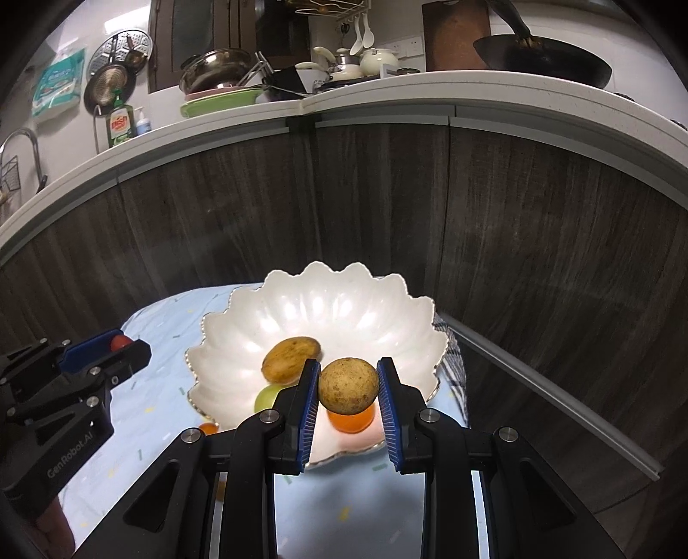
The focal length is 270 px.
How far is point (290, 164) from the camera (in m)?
0.561
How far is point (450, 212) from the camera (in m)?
0.350
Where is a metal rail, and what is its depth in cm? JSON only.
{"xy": [526, 375], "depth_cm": 33.6}
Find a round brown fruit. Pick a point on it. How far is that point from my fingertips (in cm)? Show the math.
Where the fingertips would meet: pixel (349, 368), depth ~ 12.9 cm
Round brown fruit: pixel (347, 385), depth ~ 10.1 cm
Forward = object depth - fingertip depth = 10.1 - 12.9 = -2.8 cm
Right of the fingertips ~ -0.1 cm
Down from the fingertips ~ -0.1 cm
Distance = sqrt(forward**2 + right**2 + down**2) = sqrt((-2.8)**2 + (-0.1)**2 + (-0.1)**2) = 2.8 cm
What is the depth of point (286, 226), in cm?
63.5
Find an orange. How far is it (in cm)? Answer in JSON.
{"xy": [347, 424], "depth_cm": 22.3}
